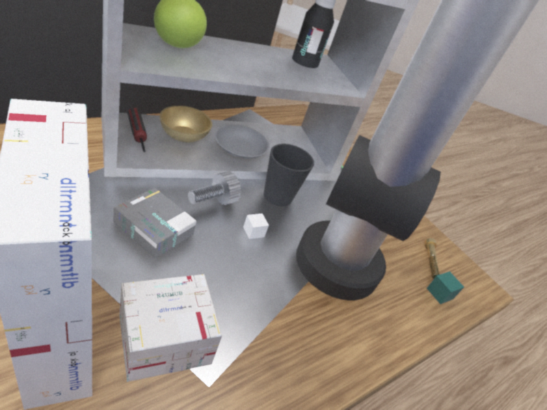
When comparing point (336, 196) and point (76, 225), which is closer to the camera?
point (76, 225)

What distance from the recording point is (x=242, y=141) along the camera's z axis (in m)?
0.752

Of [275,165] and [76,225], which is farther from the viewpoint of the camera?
[275,165]

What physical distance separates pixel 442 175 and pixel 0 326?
7.030 ft

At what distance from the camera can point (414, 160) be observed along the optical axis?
1.459 feet

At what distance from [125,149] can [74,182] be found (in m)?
0.380

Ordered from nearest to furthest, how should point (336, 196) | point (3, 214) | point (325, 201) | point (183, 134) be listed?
1. point (3, 214)
2. point (336, 196)
3. point (183, 134)
4. point (325, 201)

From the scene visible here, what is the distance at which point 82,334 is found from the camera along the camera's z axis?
0.321 m

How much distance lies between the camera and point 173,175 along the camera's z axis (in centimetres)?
65.4

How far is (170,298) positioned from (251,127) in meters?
0.454

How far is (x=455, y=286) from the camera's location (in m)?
0.603

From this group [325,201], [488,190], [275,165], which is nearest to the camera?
[275,165]

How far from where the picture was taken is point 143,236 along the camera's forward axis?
525 mm

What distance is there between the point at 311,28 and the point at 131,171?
1.160 ft

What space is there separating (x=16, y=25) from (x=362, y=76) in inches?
23.83

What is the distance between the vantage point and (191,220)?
56.0 centimetres

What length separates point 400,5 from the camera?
571 mm

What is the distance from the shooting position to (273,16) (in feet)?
3.304

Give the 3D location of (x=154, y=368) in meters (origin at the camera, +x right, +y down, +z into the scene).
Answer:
(-0.117, 0.160, 0.411)

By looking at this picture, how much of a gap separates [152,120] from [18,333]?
495mm

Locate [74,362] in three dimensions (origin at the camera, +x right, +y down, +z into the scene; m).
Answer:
(-0.163, 0.129, 0.344)

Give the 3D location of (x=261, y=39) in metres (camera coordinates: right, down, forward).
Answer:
(-0.029, -0.408, 1.034)

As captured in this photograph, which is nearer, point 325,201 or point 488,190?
point 325,201
